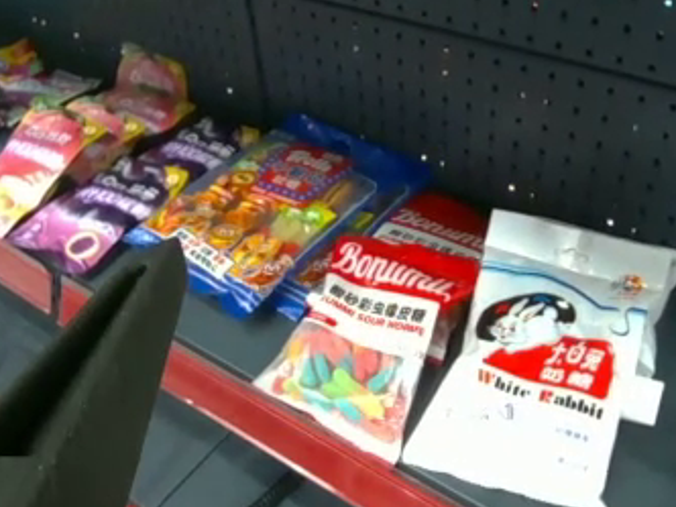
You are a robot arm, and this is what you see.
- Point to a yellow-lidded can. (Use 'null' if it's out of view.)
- null
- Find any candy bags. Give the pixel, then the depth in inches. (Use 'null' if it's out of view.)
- (x=349, y=334), 20.5 inches
